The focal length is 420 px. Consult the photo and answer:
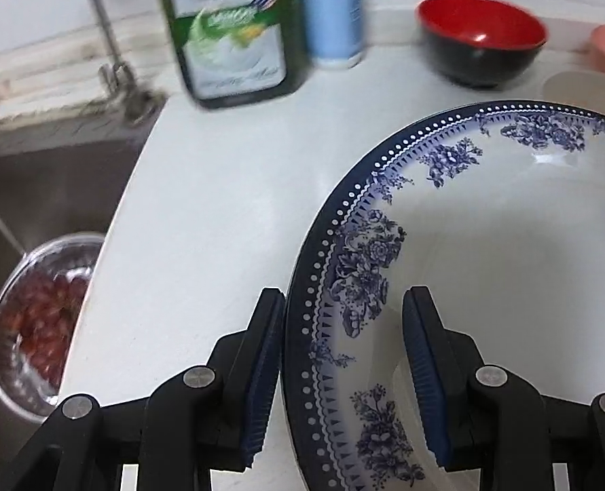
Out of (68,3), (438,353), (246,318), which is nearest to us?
(438,353)

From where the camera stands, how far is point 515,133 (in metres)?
0.16

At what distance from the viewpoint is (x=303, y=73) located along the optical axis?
375 mm

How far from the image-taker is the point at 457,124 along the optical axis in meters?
0.16

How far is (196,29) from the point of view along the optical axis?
11.16 inches

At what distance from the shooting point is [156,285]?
0.816 ft

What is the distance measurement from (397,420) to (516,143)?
12.2cm

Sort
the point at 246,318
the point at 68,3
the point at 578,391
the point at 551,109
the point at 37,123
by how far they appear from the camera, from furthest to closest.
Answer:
1. the point at 37,123
2. the point at 68,3
3. the point at 246,318
4. the point at 551,109
5. the point at 578,391

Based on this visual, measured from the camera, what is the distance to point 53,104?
42.1 cm

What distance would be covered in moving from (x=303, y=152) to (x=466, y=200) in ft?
0.59

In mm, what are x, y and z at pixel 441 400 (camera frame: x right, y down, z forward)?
(26, 30, 73)

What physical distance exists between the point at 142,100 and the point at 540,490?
437 mm

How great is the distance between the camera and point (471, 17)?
33.8cm

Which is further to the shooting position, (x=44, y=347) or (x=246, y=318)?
(x=44, y=347)

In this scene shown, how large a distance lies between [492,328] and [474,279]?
0.02 metres

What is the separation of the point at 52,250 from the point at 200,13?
0.37m

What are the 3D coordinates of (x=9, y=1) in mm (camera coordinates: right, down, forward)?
(-377, -281, 356)

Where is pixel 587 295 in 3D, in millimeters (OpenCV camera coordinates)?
(102, 21, 126)

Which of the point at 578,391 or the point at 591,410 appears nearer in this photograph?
the point at 591,410

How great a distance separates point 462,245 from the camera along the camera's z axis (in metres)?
0.14

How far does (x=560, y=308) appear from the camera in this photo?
12.4cm

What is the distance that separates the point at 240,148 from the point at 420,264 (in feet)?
0.72
